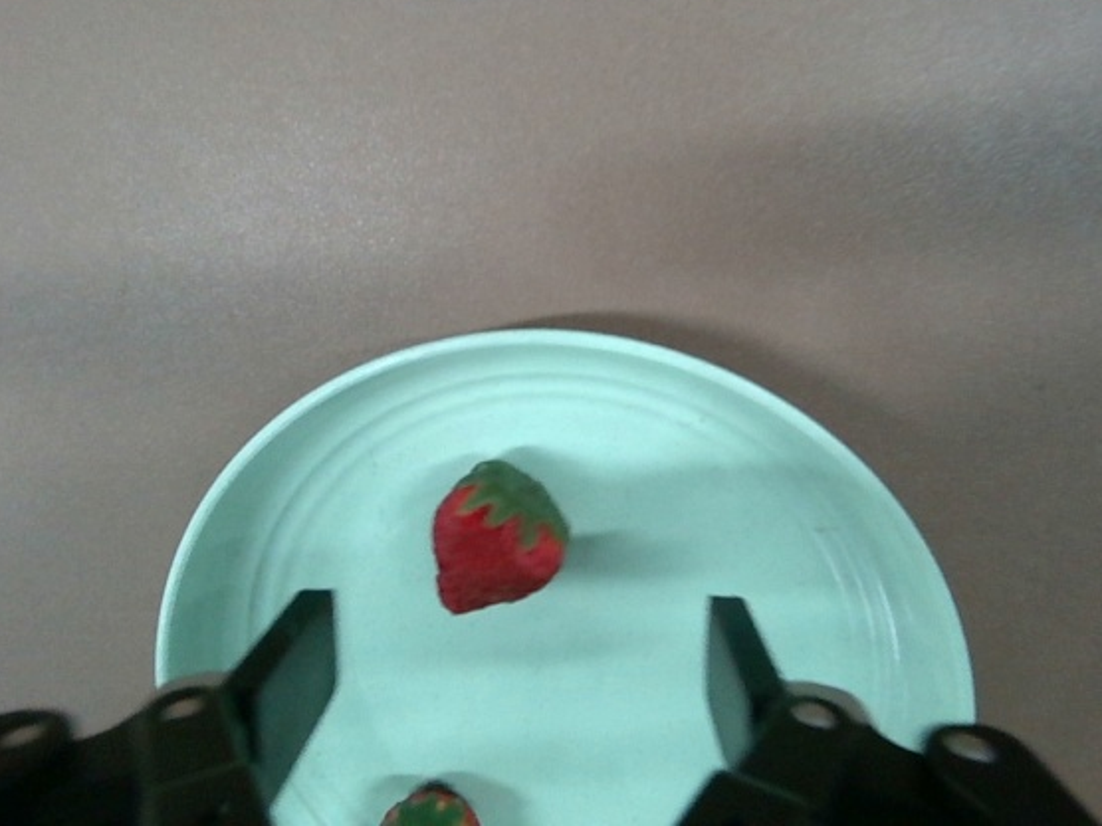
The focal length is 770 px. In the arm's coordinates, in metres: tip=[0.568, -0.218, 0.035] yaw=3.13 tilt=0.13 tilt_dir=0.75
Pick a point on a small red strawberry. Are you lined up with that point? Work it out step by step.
Small red strawberry: pixel (498, 529)
Where the gripper would land: (534, 602)
Error right in the image ≈ -0.007 m
Error up in the image ≈ 0.020 m
Image right, in the arm's axes = (cos(yaw), sin(yaw)) = (cos(3.13), sin(3.13)) = (-1.000, 0.012)
Image up, in the arm's axes = (-sin(yaw), cos(yaw)) = (-0.012, -1.000)
Move = error right × image right + error up × image up = -0.007 × (-1.000, 0.012) + 0.020 × (-0.012, -1.000) = (0.007, -0.020) m
Goal = tip + move = (0.568, -0.218) + (0.007, -0.020) = (0.575, -0.238) m
Length of the move = √(0.007² + (-0.020)²) = 0.021 m
Lined up (within 0.02 m)? 0.021 ≥ 0.02, so no
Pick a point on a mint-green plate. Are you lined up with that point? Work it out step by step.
Mint-green plate: pixel (555, 706)
Where the gripper would land: (534, 602)
Error right in the image ≈ 0.002 m
Error up in the image ≈ -0.039 m
Image right, in the arm's axes = (cos(yaw), sin(yaw)) = (cos(3.13), sin(3.13)) = (-1.000, 0.012)
Image up, in the arm's axes = (-sin(yaw), cos(yaw)) = (-0.012, -1.000)
Move = error right × image right + error up × image up = 0.002 × (-1.000, 0.012) + (-0.039) × (-0.012, -1.000) = (-0.002, 0.039) m
Goal = tip + move = (0.568, -0.218) + (-0.002, 0.039) = (0.566, -0.179) m
Length of the move = √((-0.002)² + 0.039²) = 0.039 m
Lined up (within 0.02 m)? 0.039 ≥ 0.02, so no
